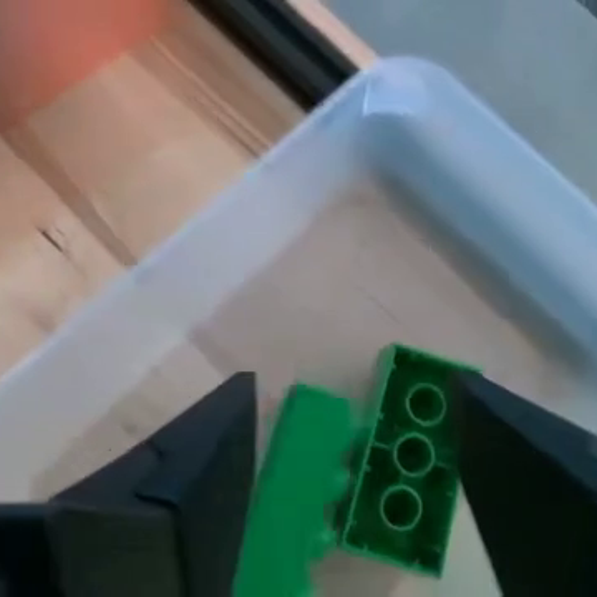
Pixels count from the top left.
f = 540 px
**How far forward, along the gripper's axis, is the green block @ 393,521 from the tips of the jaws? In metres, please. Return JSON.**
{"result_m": 0.032}

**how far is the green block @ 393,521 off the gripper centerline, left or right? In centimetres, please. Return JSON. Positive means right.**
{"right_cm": 1.6}

